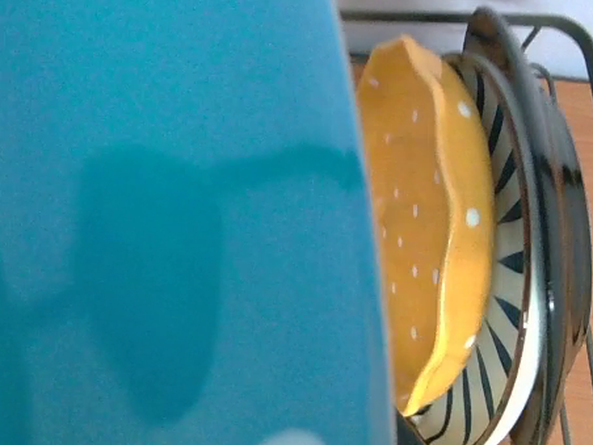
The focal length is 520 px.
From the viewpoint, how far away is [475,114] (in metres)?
0.217

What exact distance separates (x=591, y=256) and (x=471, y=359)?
0.205ft

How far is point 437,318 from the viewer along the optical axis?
0.209 metres

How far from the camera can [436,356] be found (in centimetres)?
21.3

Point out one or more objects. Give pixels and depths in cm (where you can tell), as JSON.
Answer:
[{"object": "dark-rimmed plate", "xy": [563, 236], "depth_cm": 17.9}, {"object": "blue plate", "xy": [114, 210]}, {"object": "striped plate", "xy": [501, 341], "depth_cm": 19.5}, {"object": "dotted orange-yellow plate", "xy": [423, 210]}]

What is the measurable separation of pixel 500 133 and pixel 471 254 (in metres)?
0.050

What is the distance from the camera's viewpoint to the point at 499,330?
0.647 feet

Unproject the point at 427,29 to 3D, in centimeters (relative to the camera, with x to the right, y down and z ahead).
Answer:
(10.2, -15.1, 40.3)

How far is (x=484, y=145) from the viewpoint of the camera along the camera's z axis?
0.211m

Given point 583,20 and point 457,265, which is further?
point 583,20

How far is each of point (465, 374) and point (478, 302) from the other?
0.136 feet

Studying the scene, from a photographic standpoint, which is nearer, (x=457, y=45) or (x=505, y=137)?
(x=505, y=137)

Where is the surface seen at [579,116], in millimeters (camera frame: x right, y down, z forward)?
(234, -88, 431)

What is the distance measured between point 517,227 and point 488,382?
0.209 ft

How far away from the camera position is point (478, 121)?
0.709 feet

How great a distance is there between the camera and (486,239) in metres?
0.199

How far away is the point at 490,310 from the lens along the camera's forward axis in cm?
20.5
